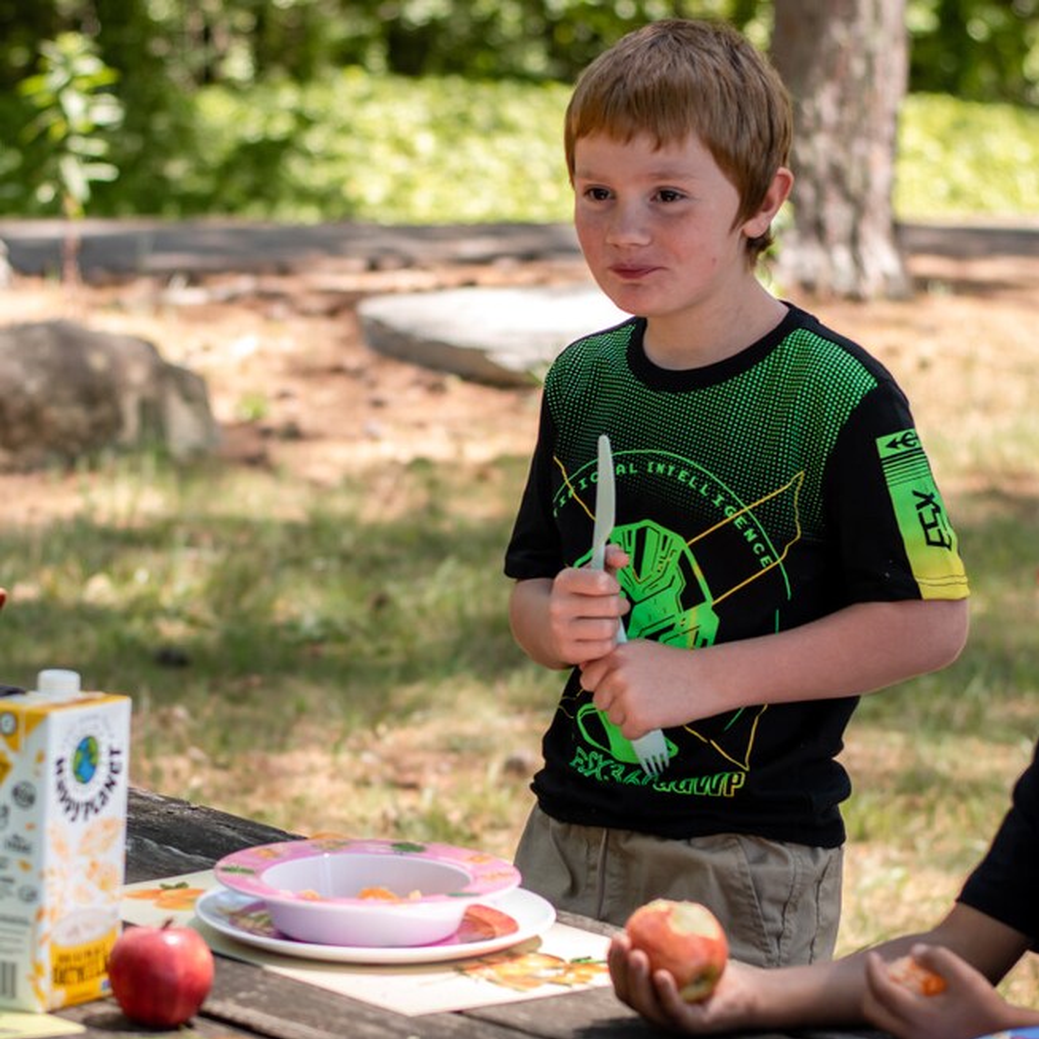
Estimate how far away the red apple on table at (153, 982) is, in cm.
201.6
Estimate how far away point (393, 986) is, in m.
2.166
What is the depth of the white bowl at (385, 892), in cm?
225.8
